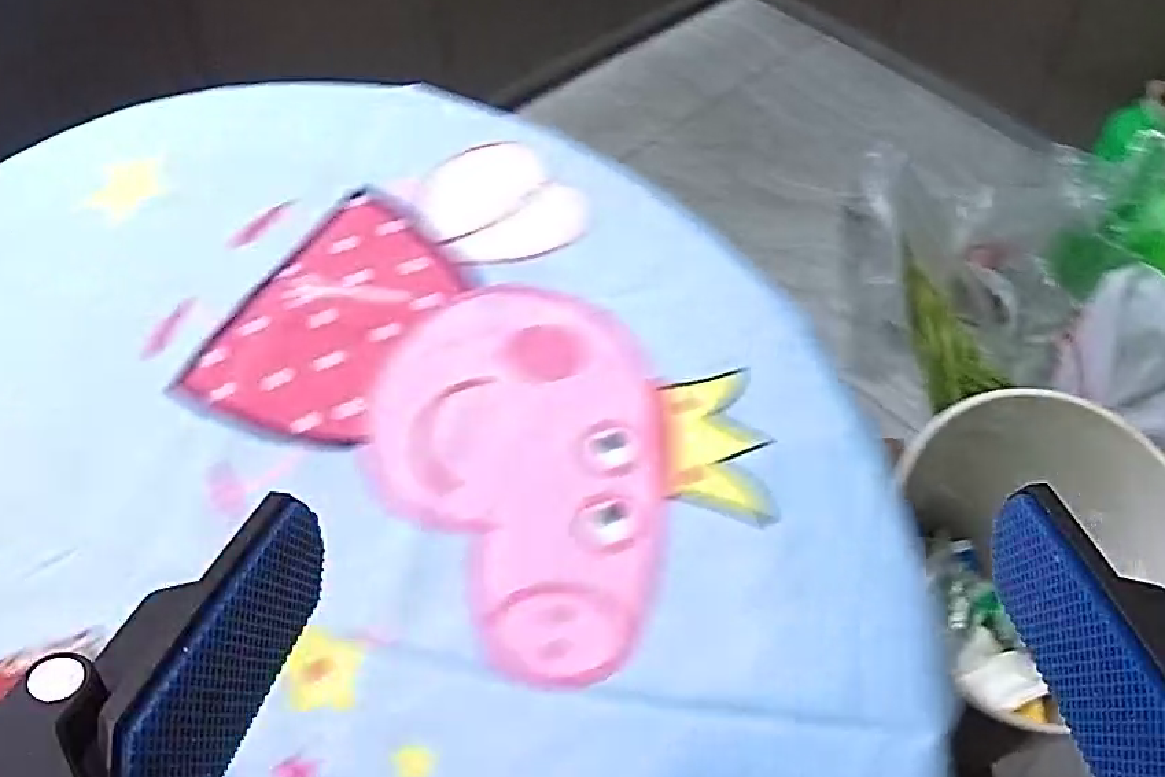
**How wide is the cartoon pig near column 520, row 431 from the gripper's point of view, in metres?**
approx. 0.086 metres

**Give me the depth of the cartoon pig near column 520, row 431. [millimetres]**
approx. 299 millimetres

